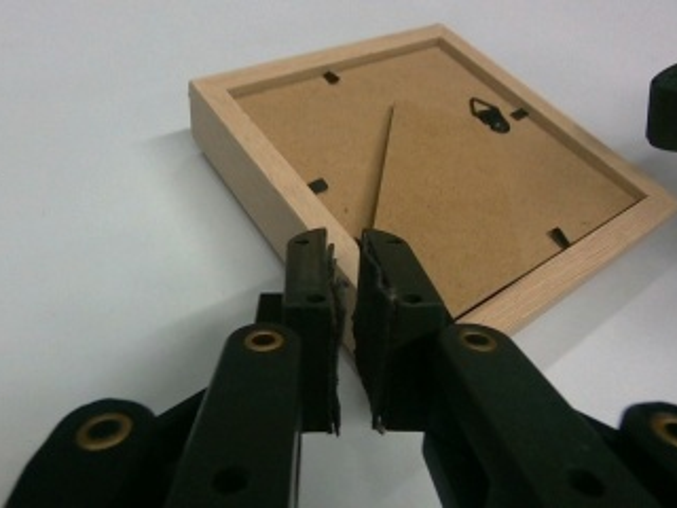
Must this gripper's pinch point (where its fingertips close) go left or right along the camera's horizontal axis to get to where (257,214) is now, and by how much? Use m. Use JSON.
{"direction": "left", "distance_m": 0.027}

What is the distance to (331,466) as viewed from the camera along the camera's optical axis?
0.117 metres

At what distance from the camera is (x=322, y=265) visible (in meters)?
0.089

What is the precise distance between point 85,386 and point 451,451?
94 mm

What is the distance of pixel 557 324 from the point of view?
16.0cm

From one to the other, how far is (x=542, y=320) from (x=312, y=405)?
4.25 inches

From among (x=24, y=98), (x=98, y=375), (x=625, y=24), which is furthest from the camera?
(x=625, y=24)

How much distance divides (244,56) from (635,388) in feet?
0.677

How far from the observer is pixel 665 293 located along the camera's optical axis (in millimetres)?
179

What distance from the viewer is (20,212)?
0.464ft

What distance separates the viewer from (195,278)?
14.1 cm

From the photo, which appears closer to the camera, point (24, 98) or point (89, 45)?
point (24, 98)

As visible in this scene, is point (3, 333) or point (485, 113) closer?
point (3, 333)

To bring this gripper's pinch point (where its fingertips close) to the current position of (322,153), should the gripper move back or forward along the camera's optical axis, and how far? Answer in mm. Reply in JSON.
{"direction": "forward", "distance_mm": 34}

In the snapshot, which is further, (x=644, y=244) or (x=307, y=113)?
(x=644, y=244)

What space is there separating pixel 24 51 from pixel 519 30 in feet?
0.894

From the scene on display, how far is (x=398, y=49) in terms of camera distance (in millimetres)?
190

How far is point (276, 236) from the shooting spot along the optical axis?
0.143m

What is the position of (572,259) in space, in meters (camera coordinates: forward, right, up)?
(0.137, 0.067, -0.002)

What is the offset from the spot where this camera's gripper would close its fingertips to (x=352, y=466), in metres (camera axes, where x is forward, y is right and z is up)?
(0.004, 0.003, -0.047)

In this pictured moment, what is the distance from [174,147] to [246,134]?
0.156 feet

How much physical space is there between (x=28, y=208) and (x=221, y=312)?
0.245 feet

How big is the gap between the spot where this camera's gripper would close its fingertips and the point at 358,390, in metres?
0.035

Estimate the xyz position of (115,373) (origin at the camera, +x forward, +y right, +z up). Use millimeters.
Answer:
(118, -60, -32)

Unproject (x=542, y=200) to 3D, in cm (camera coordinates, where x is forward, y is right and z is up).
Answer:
(15.4, 6.6, 1.7)

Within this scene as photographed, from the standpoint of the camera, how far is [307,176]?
0.141 m

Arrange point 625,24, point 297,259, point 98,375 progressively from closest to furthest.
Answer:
point 297,259
point 98,375
point 625,24
